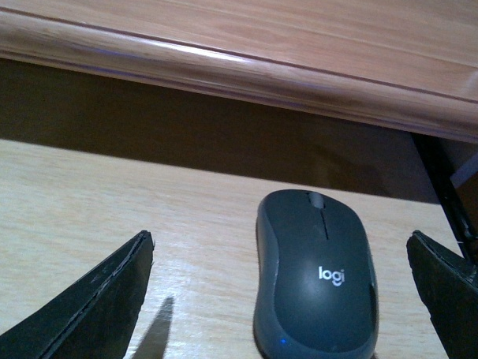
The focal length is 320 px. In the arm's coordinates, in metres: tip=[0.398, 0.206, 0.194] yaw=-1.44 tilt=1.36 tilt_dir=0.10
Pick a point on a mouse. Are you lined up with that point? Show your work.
Mouse: at (317, 276)
Spot straight below the gripper: (253, 309)
Offset right in the image ≈ 0.024 m
Offset up in the image ≈ 0.008 m
Image right, in the arm's axes = (cos(yaw), sin(yaw)) = (cos(-1.44), sin(-1.44)) = (0.130, -0.991)
Image up, in the arm's axes = (-sin(yaw), cos(yaw)) = (0.991, 0.130)
Move = offset right × image right + offset up × image up = 0.024 × (0.130, -0.991) + 0.008 × (0.991, 0.130) = (0.011, -0.023) m
New position = tip + move = (0.398, 0.206) + (0.011, -0.023) = (0.409, 0.183) m
Distance to move = √(0.011² + (-0.023)²) = 0.025 m
Lined up (within 0.02 m)? 0.025 ≥ 0.02, so no
